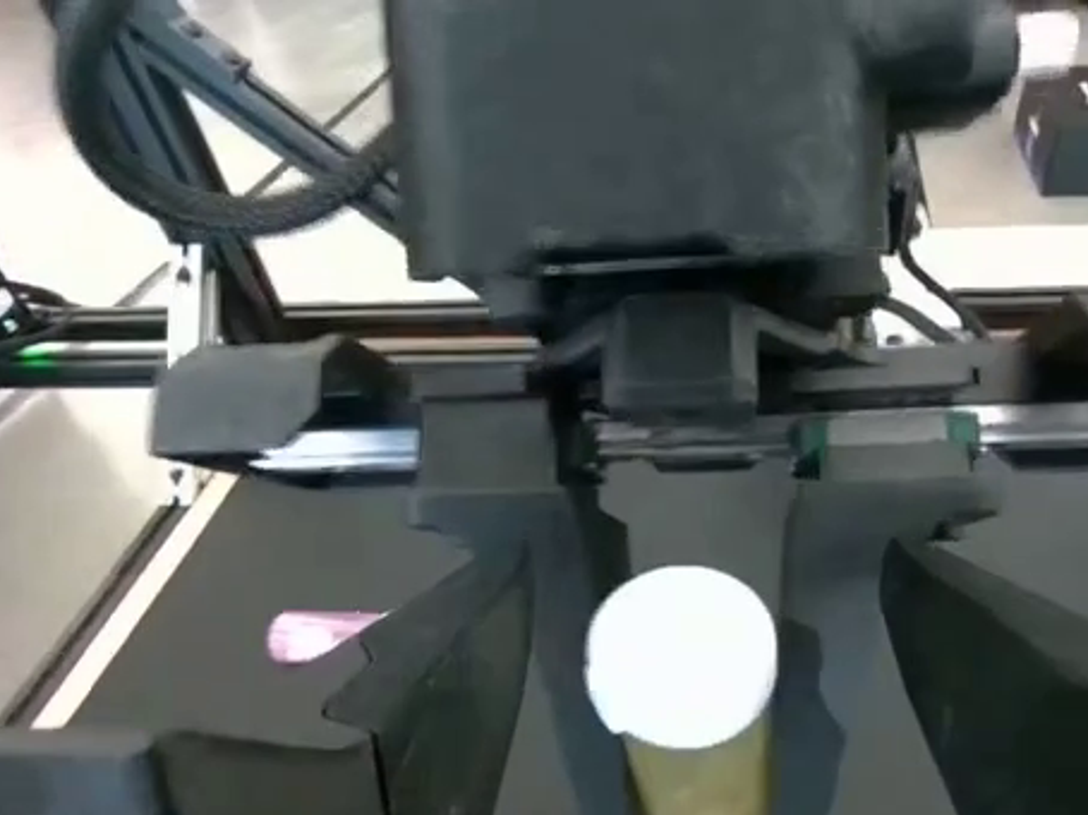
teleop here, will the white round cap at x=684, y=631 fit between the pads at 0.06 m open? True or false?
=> true
